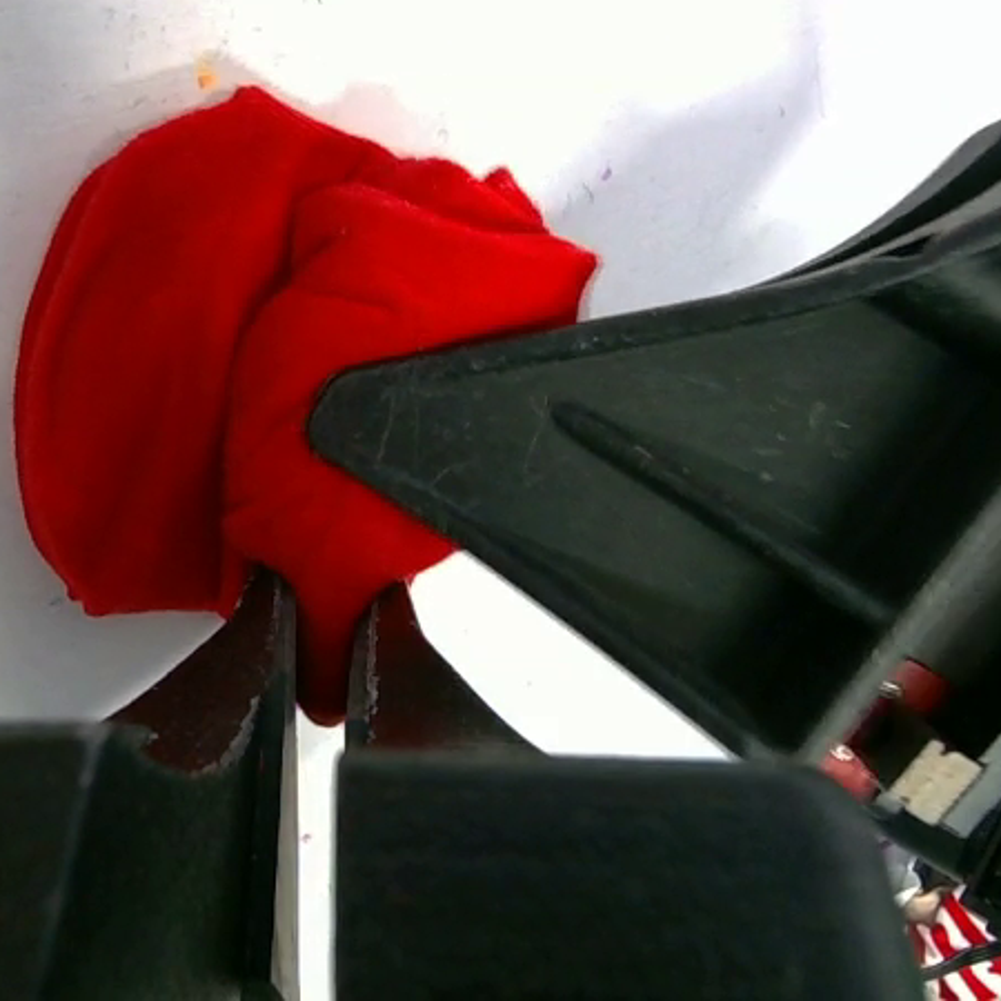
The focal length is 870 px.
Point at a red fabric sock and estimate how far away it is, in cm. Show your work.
Pixel: (254, 254)
Edge pixels: (161, 609), (374, 146)
Apparent span = √((374 − 161)² + (609 − 146)²) = 510 px
Actual span ≈ 7.8 cm
Distance = focal length × actual span ÷ apparent span = 870 × 7.8 ÷ 510 = 13.3 cm
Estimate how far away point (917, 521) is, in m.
0.109
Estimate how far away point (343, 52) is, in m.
0.135
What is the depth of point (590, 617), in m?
0.118
